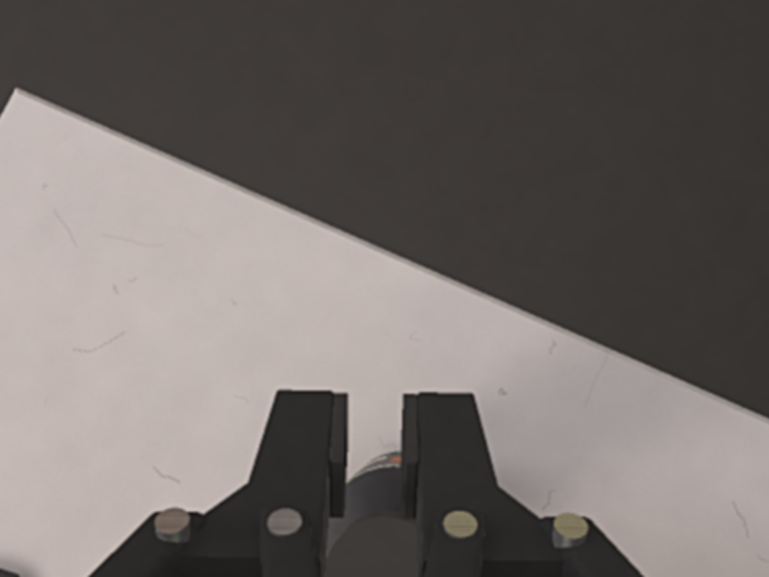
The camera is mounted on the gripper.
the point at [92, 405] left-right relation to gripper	left
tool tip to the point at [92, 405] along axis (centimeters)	16.3
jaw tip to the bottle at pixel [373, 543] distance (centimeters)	8.3
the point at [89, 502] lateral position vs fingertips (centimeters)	11.4 to the left
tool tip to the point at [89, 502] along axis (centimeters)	14.0
